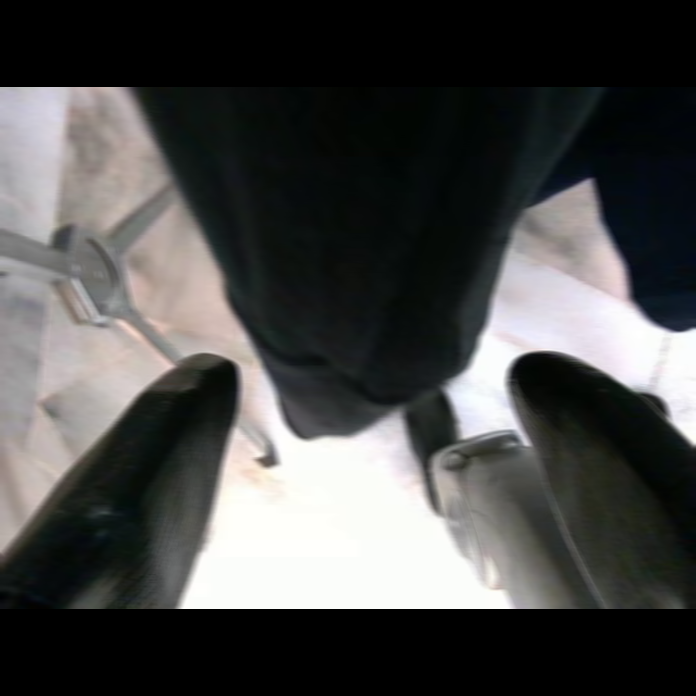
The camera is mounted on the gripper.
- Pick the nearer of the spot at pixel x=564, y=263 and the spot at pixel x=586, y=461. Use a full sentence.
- Comparing the spot at pixel x=564, y=263 and the spot at pixel x=586, y=461, the smaller distance from the camera belongs to the spot at pixel x=586, y=461.
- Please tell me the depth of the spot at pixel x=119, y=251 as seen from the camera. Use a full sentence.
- The image puts the spot at pixel x=119, y=251 at a depth of 0.382m.
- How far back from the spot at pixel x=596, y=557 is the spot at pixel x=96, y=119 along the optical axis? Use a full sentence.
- The range offset of the spot at pixel x=96, y=119 beyond the spot at pixel x=596, y=557 is 0.614m.
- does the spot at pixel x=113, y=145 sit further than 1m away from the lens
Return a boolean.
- False
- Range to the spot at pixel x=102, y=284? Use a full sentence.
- From the lens, the spot at pixel x=102, y=284 is about 0.342m away.
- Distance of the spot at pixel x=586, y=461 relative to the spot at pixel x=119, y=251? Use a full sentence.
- The direct distance between the spot at pixel x=119, y=251 and the spot at pixel x=586, y=461 works out to 0.405m.
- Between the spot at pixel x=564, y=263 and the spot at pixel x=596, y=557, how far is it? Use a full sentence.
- In the real scene, the spot at pixel x=596, y=557 and the spot at pixel x=564, y=263 are separated by 0.611m, point to point.
